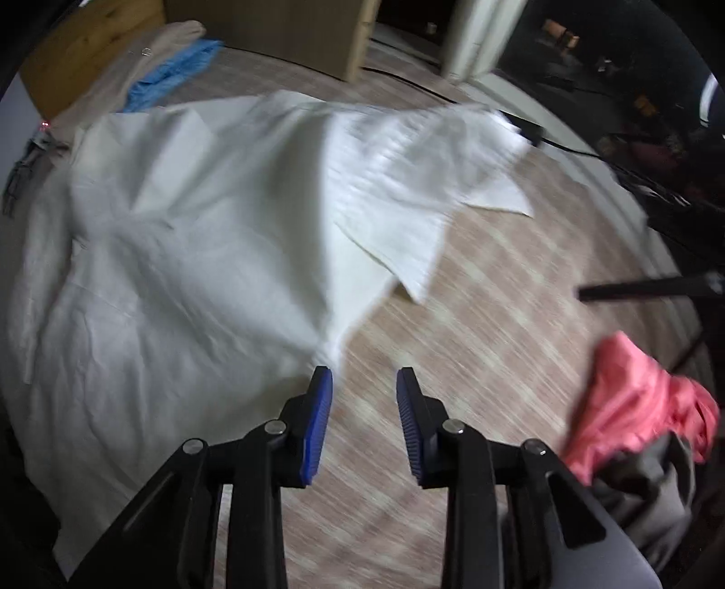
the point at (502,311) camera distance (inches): 7
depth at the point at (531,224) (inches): 8
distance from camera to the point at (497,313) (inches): 7
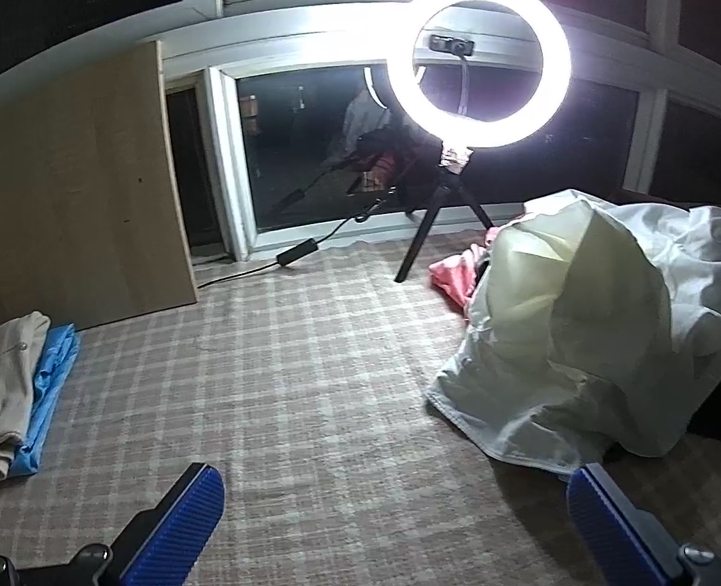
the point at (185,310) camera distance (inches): 23
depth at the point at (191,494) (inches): 4
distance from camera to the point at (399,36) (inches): 20
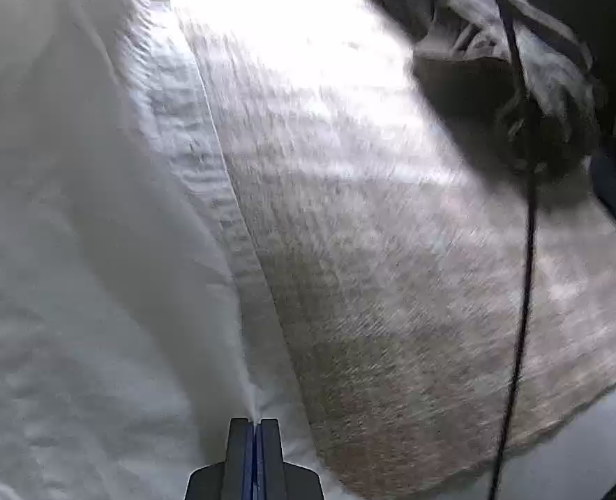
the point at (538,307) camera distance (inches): 8
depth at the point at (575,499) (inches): 6
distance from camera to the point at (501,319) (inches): 7
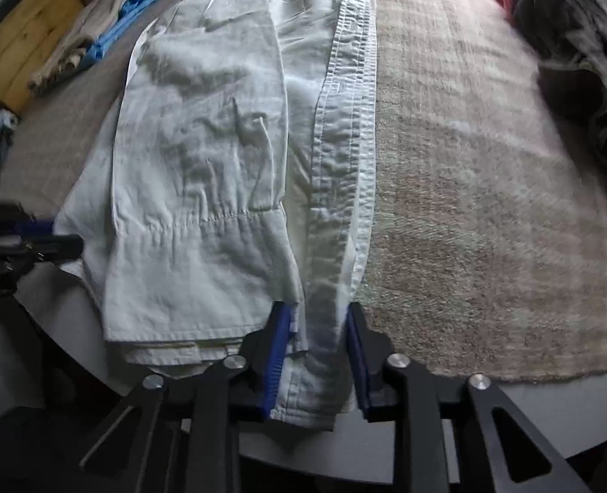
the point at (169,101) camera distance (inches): 6
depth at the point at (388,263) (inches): 5
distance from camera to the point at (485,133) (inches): 6
